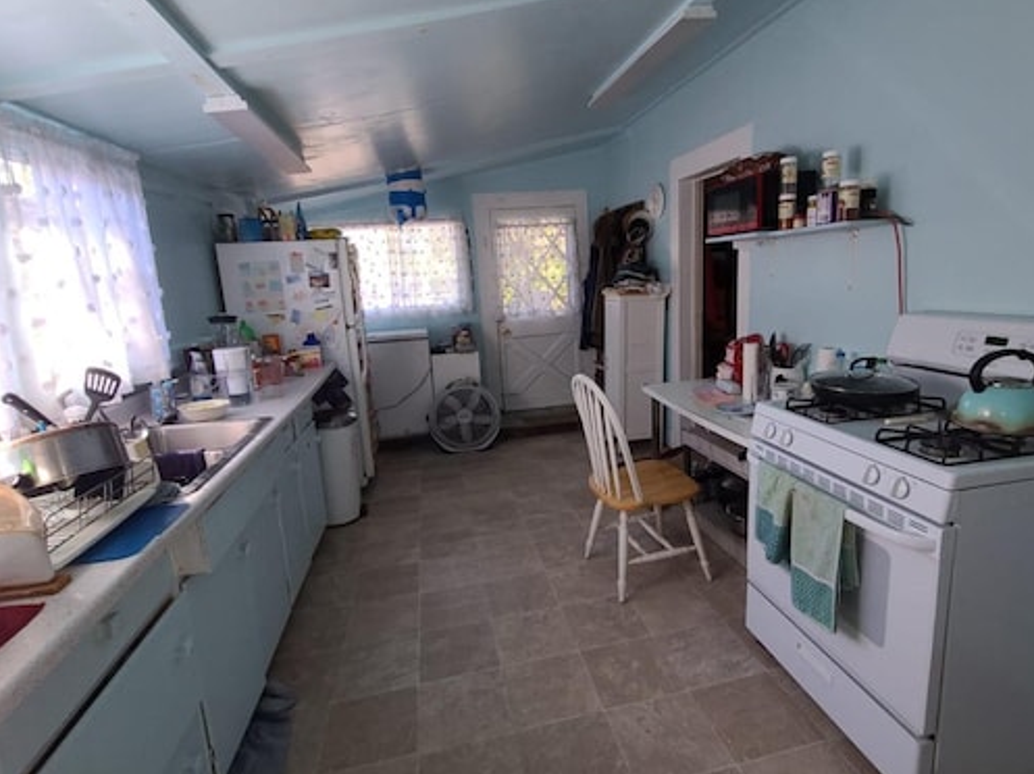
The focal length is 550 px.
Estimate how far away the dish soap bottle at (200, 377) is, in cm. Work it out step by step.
Edges: (198, 349), (200, 399)
Actual size ≈ 24.1 cm
Size in the image = √((200 - 198)² + (399 - 349)²) = 50 px
Depth = focal length × actual size / size in the image = 550 × 24.1 / 50 = 265.1 cm
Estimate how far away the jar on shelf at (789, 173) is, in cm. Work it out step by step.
Edges: (788, 154), (789, 195)
Actual size ≈ 16.0 cm
Size in the image = √((789 - 788)² + (195 - 154)²) = 41 px
Depth = focal length × actual size / size in the image = 550 × 16.0 / 41 = 214.6 cm
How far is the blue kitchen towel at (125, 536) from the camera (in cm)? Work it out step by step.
Edges: (76, 563), (188, 507)
Actual size ≈ 27.7 cm
Size in the image = √((188 - 76)² + (563 - 507)²) = 125 px
Depth = focal length × actual size / size in the image = 550 × 27.7 / 125 = 121.9 cm
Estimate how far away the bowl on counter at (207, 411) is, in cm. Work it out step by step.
Edges: (177, 411), (230, 406)
Actual size ≈ 21.5 cm
Size in the image = √((230 - 177)² + (411 - 406)²) = 53 px
Depth = focal length × actual size / size in the image = 550 × 21.5 / 53 = 223.1 cm
